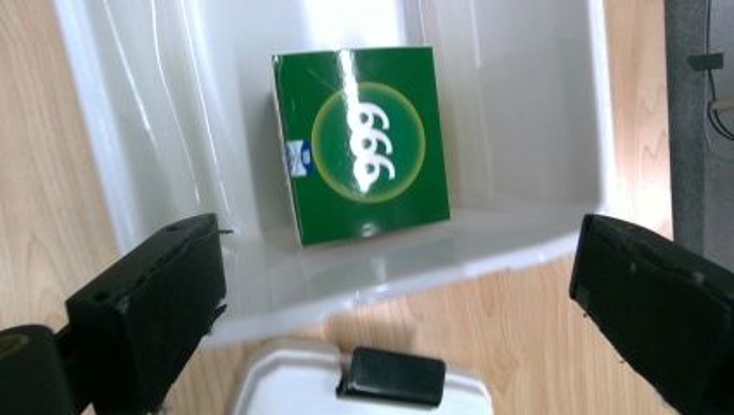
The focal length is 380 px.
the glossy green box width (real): 3 inches.
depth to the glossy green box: 7 inches.
